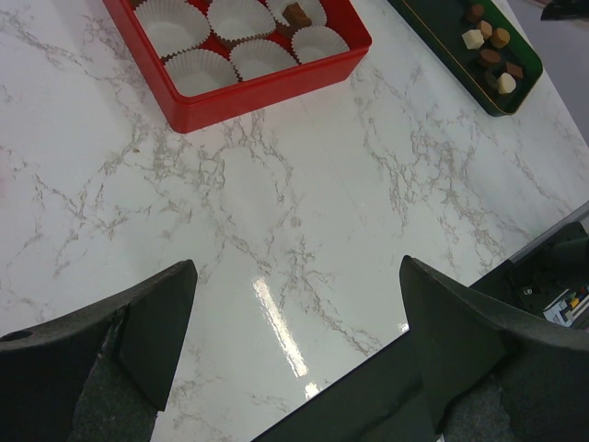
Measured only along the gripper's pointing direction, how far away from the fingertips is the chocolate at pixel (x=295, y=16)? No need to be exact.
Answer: 0.40 m
